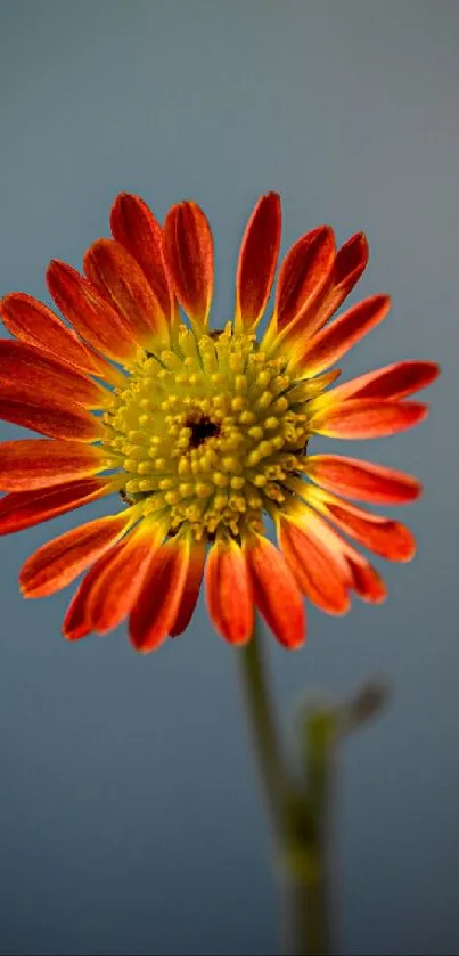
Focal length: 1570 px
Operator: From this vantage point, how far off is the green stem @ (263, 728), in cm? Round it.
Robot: 11 cm
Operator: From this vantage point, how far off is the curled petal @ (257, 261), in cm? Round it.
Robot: 14 cm
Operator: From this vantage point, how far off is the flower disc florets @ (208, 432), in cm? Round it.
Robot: 14 cm
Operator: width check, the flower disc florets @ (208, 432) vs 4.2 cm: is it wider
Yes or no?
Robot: No
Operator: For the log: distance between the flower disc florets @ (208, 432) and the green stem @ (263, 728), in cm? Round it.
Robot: 4 cm
